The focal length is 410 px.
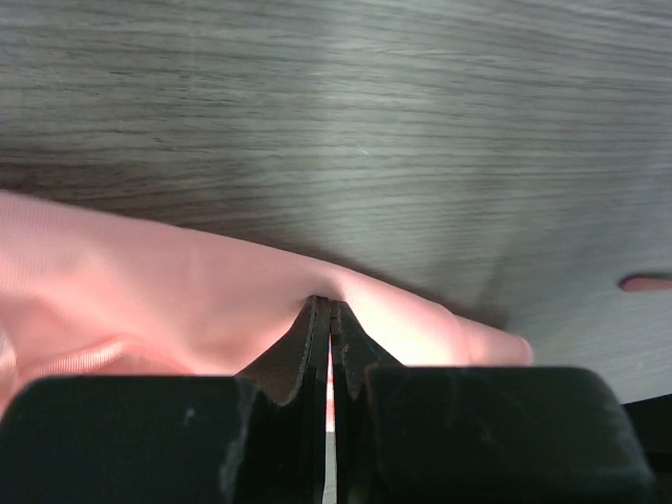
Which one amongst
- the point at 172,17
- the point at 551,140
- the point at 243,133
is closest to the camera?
the point at 172,17

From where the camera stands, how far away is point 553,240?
0.640 feet

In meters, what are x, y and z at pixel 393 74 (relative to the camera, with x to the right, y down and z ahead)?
(0.016, -0.051, 0.117)

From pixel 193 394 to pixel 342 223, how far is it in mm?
114

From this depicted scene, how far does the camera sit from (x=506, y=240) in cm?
18.2

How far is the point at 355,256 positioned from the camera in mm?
157

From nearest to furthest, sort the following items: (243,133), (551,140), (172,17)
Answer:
(172,17) → (243,133) → (551,140)

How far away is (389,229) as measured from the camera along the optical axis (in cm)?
15.4

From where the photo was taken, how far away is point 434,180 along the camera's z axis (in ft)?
0.480

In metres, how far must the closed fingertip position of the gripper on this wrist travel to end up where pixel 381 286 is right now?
0.022

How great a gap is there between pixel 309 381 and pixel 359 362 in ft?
0.043

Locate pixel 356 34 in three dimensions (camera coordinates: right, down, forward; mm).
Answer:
(5, -57, 107)

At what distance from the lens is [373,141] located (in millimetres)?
128

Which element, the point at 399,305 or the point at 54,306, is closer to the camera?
the point at 54,306

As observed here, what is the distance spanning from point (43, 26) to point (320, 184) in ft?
0.252

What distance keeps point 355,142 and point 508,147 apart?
0.061 m

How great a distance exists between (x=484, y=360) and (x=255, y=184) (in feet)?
0.458

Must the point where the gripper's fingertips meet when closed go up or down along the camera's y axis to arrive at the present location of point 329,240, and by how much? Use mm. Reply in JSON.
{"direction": "up", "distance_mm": 23}

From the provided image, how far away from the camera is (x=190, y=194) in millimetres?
119

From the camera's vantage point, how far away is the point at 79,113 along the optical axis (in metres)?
0.096

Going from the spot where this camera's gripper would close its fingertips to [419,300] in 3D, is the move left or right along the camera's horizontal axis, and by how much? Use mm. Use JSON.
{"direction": "right", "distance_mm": 37}

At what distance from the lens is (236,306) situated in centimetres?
14.0

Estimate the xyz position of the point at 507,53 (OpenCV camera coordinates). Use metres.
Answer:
(0.052, -0.061, 0.125)

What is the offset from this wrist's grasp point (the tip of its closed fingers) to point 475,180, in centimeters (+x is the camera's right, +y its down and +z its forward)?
(5.5, -4.6, 0.4)

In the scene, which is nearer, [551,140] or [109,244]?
[109,244]

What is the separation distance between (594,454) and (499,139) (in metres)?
0.133
